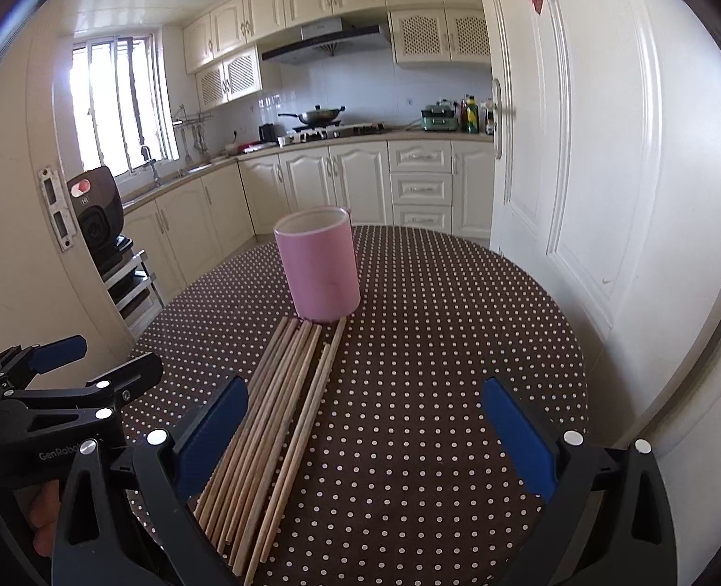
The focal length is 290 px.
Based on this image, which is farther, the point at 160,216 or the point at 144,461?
the point at 160,216

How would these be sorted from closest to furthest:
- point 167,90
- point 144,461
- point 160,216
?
1. point 144,461
2. point 160,216
3. point 167,90

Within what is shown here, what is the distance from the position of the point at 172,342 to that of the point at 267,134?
239.6 centimetres

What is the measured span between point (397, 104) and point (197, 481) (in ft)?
7.776

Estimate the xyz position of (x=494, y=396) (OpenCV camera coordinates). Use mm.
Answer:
(52, 40, 98)

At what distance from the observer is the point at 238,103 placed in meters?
2.116

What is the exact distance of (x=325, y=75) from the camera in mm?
1839

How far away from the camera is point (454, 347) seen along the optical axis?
257mm

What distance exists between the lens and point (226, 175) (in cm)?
185.5

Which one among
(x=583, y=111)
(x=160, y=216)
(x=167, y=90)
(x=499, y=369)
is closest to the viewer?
(x=499, y=369)

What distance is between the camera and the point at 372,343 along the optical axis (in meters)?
0.276

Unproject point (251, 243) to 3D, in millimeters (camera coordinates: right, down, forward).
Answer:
(-899, -412, 2258)

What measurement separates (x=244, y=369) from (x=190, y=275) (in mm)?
1730

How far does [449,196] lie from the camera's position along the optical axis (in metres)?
1.712

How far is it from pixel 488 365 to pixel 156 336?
0.396 m

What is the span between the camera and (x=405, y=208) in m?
1.854

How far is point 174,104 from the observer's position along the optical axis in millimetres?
1688

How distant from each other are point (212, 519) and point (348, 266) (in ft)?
0.821

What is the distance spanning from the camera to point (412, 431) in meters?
0.193

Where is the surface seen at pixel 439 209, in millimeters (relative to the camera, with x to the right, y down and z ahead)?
(508, -544, 1786)

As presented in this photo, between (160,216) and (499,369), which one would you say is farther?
(160,216)

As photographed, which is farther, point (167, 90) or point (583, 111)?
point (167, 90)

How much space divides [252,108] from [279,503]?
2851 millimetres
